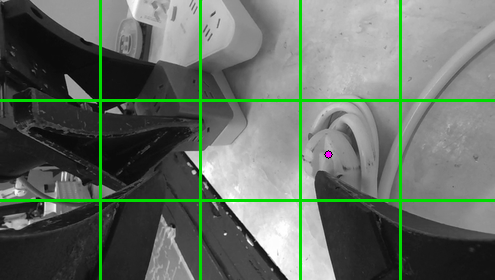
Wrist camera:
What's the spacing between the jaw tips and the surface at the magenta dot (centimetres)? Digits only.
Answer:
5.4
